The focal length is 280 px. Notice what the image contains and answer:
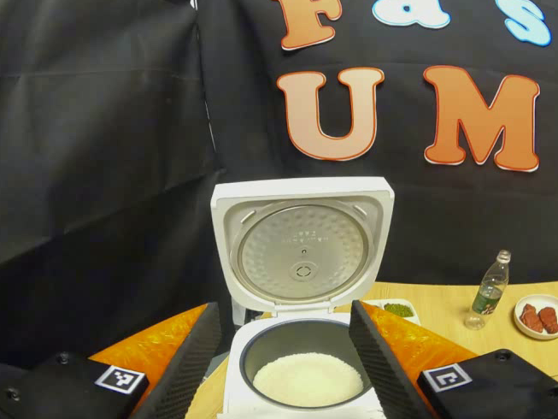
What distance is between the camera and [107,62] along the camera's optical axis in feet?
1.66

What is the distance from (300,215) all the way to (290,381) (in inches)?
12.73

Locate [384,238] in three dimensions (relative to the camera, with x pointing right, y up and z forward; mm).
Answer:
(154, -49, 375)

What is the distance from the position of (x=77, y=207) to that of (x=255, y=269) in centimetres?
43.2

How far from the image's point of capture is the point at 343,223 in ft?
1.21

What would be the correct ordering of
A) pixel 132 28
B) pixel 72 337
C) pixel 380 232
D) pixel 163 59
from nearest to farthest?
1. pixel 380 232
2. pixel 72 337
3. pixel 132 28
4. pixel 163 59

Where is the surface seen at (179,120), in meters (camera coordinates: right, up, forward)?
(-0.324, 0.322, 0.795)

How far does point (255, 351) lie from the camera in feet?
1.28

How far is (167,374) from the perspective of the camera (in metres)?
0.08

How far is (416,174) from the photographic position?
700 millimetres

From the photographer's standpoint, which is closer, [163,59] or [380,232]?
[380,232]

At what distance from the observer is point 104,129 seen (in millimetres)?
538

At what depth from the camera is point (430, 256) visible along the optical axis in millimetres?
750

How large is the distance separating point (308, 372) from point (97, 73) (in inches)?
33.95

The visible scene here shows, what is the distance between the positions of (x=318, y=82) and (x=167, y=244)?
2.407 feet

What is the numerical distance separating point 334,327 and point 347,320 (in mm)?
27

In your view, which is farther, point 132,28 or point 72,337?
point 132,28

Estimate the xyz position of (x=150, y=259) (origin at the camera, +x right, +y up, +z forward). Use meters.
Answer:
(-0.376, -0.171, 0.732)

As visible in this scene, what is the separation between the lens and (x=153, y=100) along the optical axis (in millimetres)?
682

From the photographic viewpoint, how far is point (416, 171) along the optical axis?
696 millimetres

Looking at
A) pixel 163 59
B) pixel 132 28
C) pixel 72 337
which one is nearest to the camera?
pixel 72 337

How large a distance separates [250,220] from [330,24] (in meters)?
0.76
